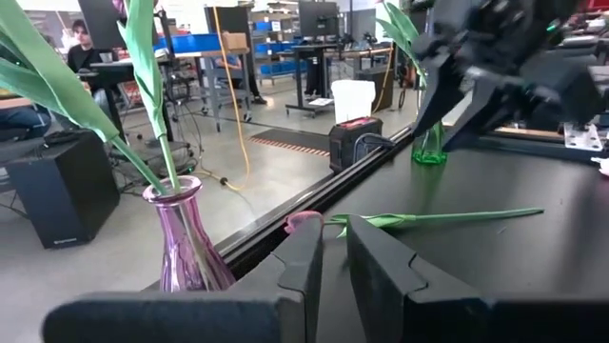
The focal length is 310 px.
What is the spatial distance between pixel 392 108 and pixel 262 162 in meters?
2.43

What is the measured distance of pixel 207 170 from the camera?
2791 millimetres

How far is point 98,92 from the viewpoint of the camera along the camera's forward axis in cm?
272.3

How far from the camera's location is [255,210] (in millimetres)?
2094

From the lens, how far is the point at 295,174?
2582 mm

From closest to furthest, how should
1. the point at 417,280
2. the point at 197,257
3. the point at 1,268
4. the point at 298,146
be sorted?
the point at 417,280
the point at 197,257
the point at 1,268
the point at 298,146

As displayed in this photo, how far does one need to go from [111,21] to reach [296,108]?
2.48m

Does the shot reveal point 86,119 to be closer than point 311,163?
Yes

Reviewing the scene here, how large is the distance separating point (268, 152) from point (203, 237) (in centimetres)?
294.3

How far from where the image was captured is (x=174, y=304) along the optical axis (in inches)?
1.41

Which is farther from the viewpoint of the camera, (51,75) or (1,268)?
(1,268)

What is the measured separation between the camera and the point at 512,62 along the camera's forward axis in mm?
258

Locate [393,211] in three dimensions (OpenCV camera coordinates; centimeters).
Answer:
(11.9, 5.1, 42.6)

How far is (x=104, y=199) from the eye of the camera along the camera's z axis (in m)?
2.07

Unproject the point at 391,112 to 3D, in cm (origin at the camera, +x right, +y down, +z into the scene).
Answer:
(116.3, -84.7, 424.7)

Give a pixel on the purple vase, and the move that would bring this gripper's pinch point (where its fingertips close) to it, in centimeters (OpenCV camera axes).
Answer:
[186, 239], offset (-8.7, 2.2, 8.4)

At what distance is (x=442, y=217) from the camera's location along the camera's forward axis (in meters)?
0.40

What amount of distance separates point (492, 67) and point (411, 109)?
14.465 feet
